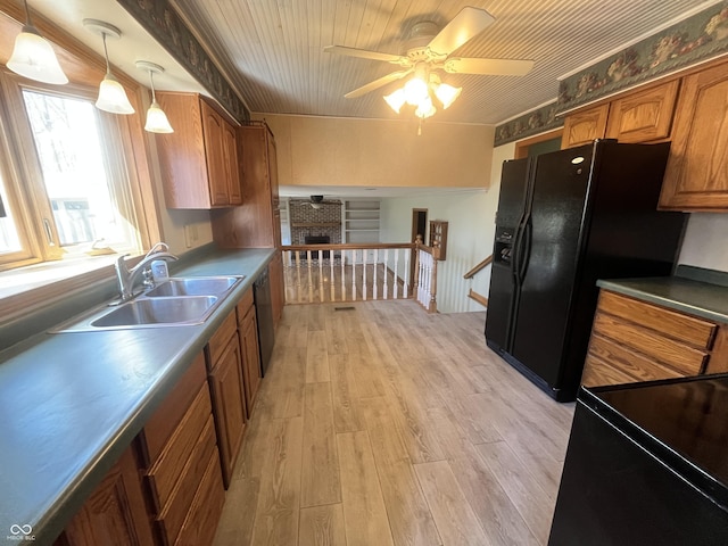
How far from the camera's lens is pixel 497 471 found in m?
1.55

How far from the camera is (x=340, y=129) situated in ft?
11.6

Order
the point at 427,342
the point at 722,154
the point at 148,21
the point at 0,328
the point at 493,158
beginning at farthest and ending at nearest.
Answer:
the point at 493,158 > the point at 427,342 > the point at 722,154 > the point at 148,21 > the point at 0,328

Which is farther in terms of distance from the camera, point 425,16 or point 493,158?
point 493,158

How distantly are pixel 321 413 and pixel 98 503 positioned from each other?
4.76ft

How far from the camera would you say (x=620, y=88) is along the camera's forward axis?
6.85 feet

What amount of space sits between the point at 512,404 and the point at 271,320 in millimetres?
2014

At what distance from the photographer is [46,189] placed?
1422mm

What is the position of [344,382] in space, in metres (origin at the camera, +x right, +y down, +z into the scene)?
(-0.16, 0.87, 2.29)

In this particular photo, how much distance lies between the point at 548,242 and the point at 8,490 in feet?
8.25

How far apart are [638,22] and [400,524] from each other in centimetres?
306

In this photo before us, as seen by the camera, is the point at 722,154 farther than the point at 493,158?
No

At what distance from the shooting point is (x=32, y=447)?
590mm

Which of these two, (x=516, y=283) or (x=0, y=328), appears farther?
(x=516, y=283)

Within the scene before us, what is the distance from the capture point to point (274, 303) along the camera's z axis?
118 inches

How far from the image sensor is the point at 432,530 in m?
1.27

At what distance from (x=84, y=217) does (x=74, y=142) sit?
16.1 inches

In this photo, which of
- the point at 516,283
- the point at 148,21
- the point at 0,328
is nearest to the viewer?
the point at 0,328

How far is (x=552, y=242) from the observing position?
2.00 m

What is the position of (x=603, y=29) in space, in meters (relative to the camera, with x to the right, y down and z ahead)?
(1.50, -1.53, 1.82)

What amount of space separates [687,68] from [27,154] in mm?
3530

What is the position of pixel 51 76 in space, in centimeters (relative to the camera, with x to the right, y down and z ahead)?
(-108, -68, 101)

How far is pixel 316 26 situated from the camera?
1.75 metres
